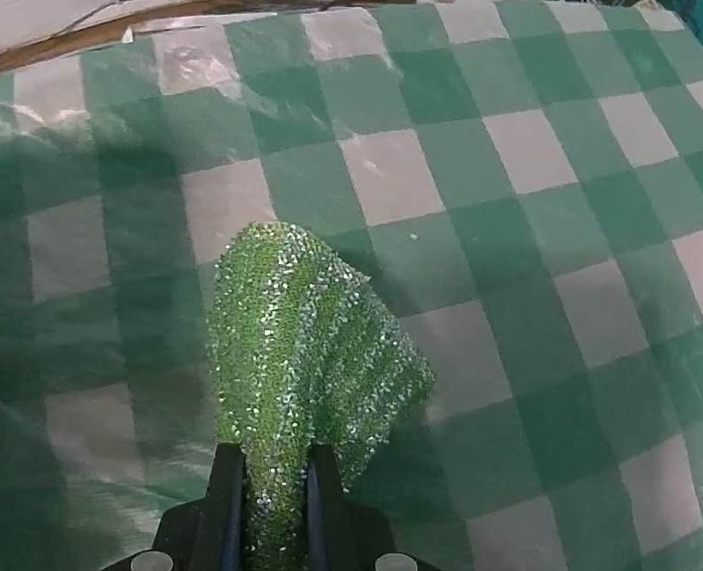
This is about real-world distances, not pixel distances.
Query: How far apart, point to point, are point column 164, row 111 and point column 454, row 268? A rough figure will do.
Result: 12 cm.
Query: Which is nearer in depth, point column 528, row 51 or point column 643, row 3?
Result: Point column 528, row 51.
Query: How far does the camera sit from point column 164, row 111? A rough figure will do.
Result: 19 cm.
